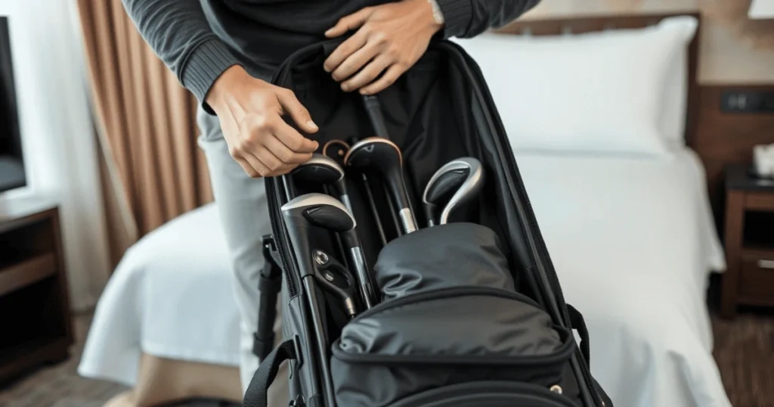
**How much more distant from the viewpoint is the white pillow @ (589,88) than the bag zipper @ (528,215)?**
1.57 meters

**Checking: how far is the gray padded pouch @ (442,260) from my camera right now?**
1.41 meters

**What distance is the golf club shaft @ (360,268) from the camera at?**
1.57 meters

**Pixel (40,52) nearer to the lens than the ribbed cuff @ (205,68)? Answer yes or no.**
no

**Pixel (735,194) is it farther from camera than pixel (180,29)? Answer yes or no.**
yes

